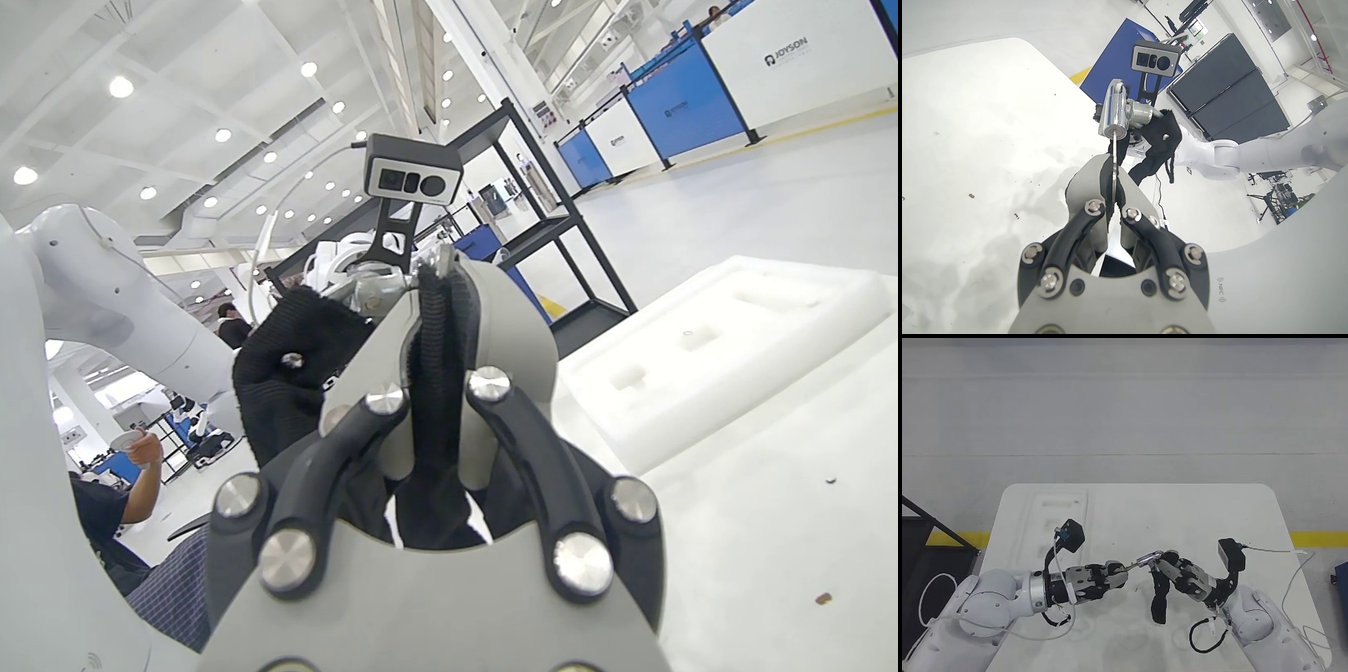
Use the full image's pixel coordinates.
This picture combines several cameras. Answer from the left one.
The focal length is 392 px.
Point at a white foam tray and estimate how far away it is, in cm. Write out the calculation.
Location: (726, 346)
Edge pixels: (596, 425), (837, 267)
Span in the image = √((837 - 596)² + (425 - 267)²) = 288 px
Physical span ≈ 29.9 cm
Distance = focal length × physical span / span in the image = 392 × 29.9 / 288 = 40.7 cm
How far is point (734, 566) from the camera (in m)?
0.26
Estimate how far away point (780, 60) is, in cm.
269.8
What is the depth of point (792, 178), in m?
2.21
